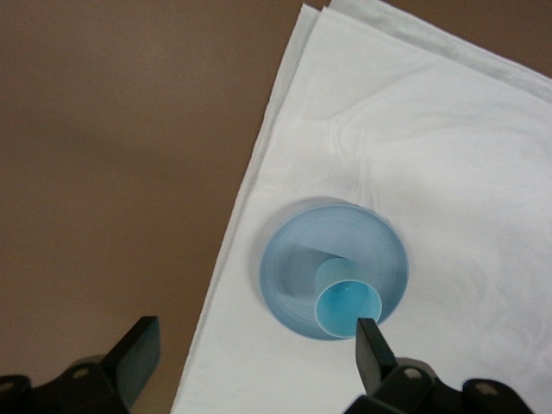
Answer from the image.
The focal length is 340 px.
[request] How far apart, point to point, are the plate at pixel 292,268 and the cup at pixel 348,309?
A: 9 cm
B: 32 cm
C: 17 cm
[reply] A: 9 cm
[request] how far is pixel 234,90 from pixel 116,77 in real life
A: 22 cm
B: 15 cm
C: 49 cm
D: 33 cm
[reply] B: 15 cm
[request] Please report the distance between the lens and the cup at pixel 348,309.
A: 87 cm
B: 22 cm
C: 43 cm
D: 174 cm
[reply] C: 43 cm
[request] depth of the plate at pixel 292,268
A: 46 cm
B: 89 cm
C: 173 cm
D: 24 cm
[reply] A: 46 cm
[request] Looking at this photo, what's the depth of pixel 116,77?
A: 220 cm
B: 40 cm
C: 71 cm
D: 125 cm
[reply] B: 40 cm
